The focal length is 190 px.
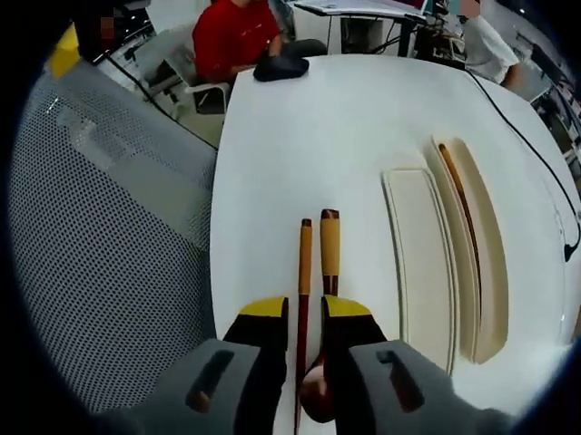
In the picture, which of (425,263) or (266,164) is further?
(266,164)

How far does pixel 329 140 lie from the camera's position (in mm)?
199

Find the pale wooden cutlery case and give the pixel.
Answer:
(481, 245)

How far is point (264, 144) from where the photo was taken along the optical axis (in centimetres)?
20.9

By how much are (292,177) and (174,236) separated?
131 mm

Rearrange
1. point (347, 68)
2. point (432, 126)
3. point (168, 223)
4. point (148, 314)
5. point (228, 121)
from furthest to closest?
point (347, 68)
point (228, 121)
point (432, 126)
point (168, 223)
point (148, 314)

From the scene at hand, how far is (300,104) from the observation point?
0.761 feet

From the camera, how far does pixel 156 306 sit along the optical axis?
11.8 centimetres

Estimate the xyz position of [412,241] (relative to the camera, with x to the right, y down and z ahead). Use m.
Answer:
(0.098, 0.024, 0.144)

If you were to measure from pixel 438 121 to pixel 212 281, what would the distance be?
13.30 inches

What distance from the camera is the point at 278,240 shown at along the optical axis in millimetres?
163

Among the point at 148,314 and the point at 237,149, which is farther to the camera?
the point at 237,149

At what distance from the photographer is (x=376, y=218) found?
15.8cm

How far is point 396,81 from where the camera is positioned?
0.789 feet

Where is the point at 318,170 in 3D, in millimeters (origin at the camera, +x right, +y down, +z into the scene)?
(19, -42, 185)

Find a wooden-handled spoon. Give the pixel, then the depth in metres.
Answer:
(329, 243), 0.150 metres

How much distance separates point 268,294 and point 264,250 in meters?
0.038

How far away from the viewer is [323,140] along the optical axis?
0.200 metres

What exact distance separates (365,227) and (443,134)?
181 mm

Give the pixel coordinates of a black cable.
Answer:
[536, 153]
